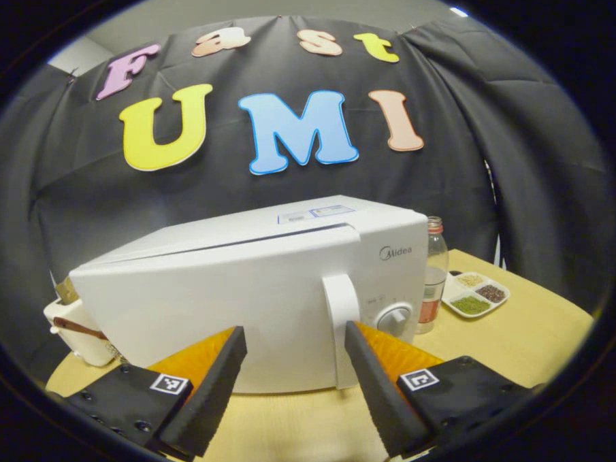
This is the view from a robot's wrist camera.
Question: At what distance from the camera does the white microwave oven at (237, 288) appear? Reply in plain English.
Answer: Roughly 17.3 centimetres from the viewpoint.

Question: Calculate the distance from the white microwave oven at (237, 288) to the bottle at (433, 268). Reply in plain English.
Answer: Roughly 28.9 centimetres.

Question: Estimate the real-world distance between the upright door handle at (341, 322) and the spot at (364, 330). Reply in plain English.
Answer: Around 2.7 centimetres, point to point.

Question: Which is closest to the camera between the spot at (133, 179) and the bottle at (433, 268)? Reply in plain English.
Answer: The bottle at (433, 268) is closest.

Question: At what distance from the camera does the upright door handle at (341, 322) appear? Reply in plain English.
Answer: I'd estimate 15.4 centimetres.

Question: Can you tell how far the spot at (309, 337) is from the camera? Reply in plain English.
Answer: The depth is 19.7 centimetres.

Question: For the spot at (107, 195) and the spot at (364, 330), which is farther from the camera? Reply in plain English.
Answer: It would be the spot at (107, 195).

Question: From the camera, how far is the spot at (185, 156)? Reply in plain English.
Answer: Depth: 57.1 centimetres.

